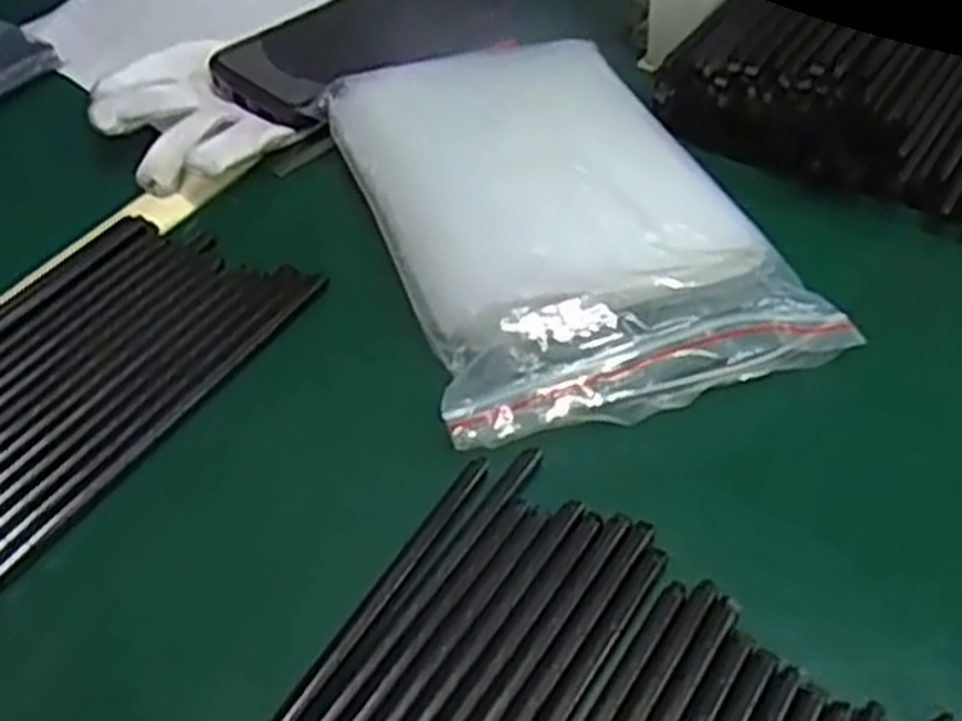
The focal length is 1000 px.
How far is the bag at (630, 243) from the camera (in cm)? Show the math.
Edges: (490, 51), (634, 424)
Real size ≈ 17.1 cm
Size in pixels = √((634 − 490)² + (424 − 51)²) = 400 px
Distance from the camera = focal length × real size / size in pixels = 1000 × 17.1 / 400 = 42.8 cm
